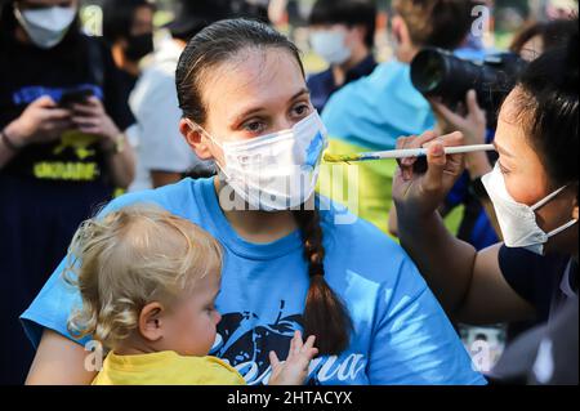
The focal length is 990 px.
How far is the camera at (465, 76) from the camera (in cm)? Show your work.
Endpoints: (417, 52), (506, 95)
Actual size ≈ 29.7 cm
Size in the image = sqrt((506 - 417)^2 + (95 - 52)^2) = 99 px
Distance = focal length * actual size / size in the image = 990 * 29.7 / 99 = 297.0 cm
